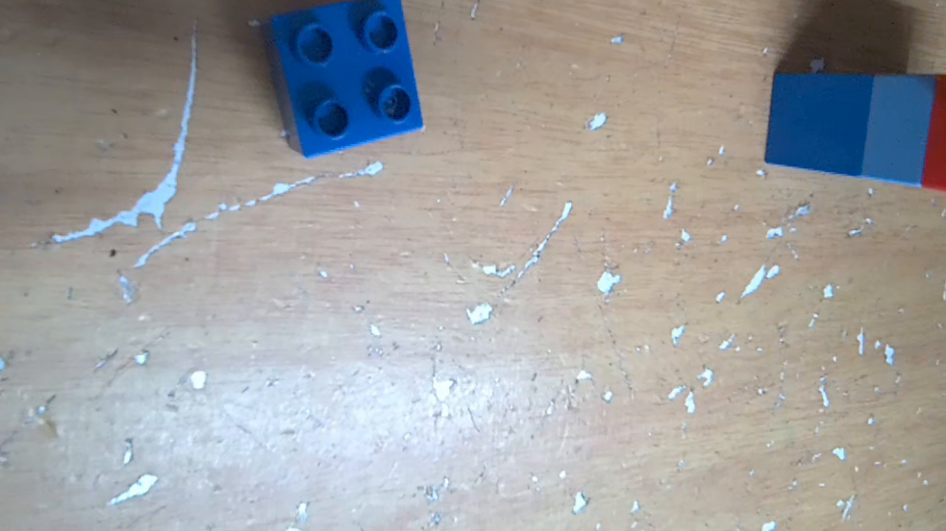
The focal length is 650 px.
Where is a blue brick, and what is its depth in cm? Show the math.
Position in the image: (342, 66)
Edge pixels: (275, 89), (412, 64)
Span in pixels = √((412 − 275)² + (89 − 64)²) = 139 px
Physical span ≈ 3.4 cm
Distance from the camera = focal length × physical span ÷ span in pixels = 650 × 3.4 ÷ 139 = 15.9 cm
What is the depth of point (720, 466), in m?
0.278
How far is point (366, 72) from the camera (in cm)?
15.8
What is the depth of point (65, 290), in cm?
15.8
